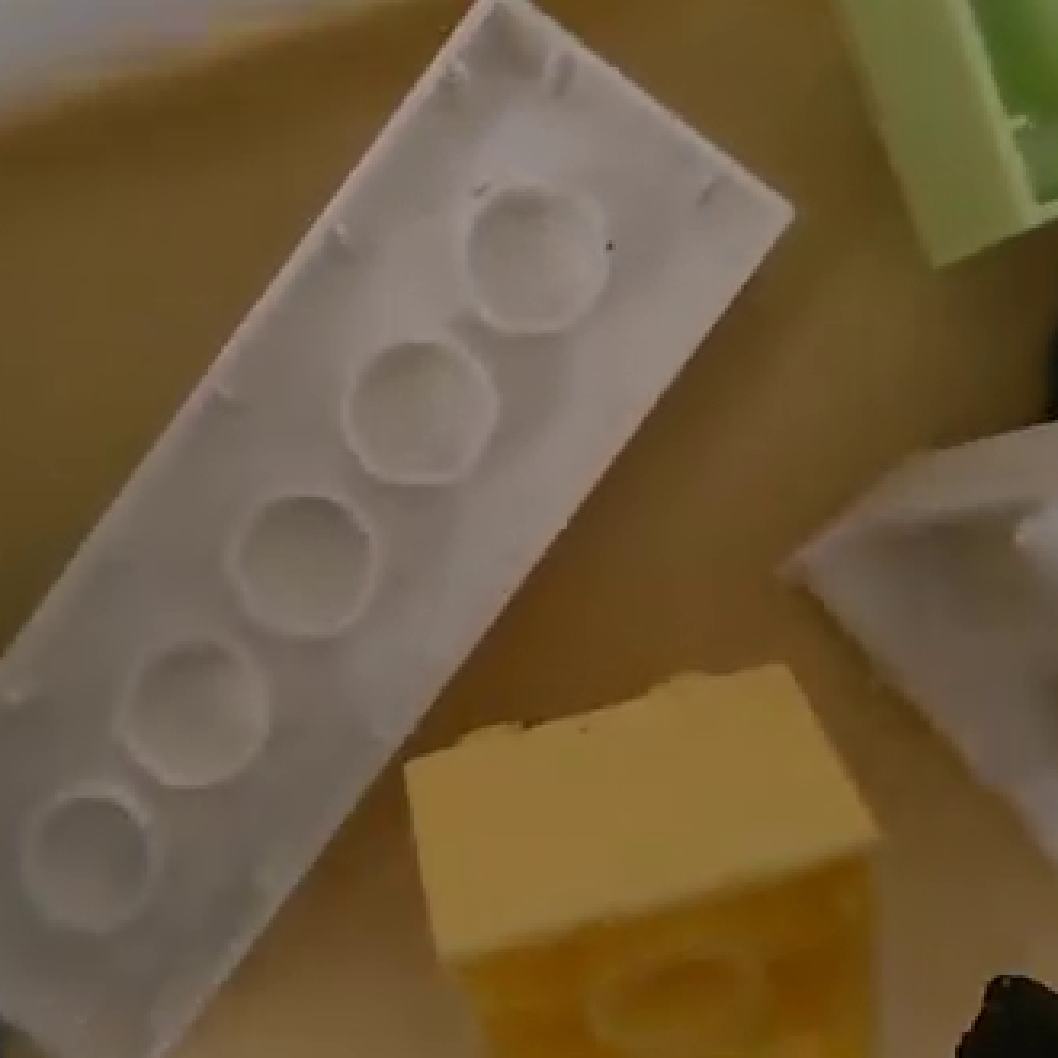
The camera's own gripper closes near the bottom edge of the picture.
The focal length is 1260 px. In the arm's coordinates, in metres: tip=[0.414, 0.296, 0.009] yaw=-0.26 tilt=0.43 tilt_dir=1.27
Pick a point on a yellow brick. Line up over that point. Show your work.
Yellow brick: pixel (687, 1014)
Spot straight below the gripper: (447, 1043)
Offset right in the image ≈ 0.018 m
Offset up in the image ≈ 0.001 m
Image right, in the arm's axes = (cos(yaw), sin(yaw)) = (cos(-0.26), sin(-0.26)) = (0.966, -0.257)
Image up, in the arm's axes = (-sin(yaw), cos(yaw)) = (0.257, 0.966)
Move = offset right * image right + offset up * image up = 0.018 * (0.966, -0.257) + 0.001 * (0.257, 0.966) = (0.018, -0.004) m
Target = tip + move = (0.414, 0.296) + (0.018, -0.004) = (0.432, 0.292) m
Distance to move = sqrt(0.018^2 + (-0.004)^2) = 0.018 m
Lined up to begin with (within 0.02 m)? 0.018 < 0.02, so yes
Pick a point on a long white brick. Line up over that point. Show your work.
Long white brick: pixel (302, 549)
Spot straight below the gripper: (447, 1043)
Offset right in the image ≈ -0.012 m
Offset up in the image ≈ 0.037 m
Image right, in the arm's axes = (cos(yaw), sin(yaw)) = (cos(-0.26), sin(-0.26)) = (0.966, -0.257)
Image up, in the arm's axes = (-sin(yaw), cos(yaw)) = (0.257, 0.966)
Move = offset right * image right + offset up * image up = -0.012 * (0.966, -0.257) + 0.037 * (0.257, 0.966) = (-0.002, 0.039) m
Target = tip + move = (0.414, 0.296) + (-0.002, 0.039) = (0.412, 0.335) m
Distance to move = sqrt((-0.002)^2 + 0.039^2) = 0.039 m
Lined up to begin with (within 0.02 m)? 0.039 >= 0.02, so no
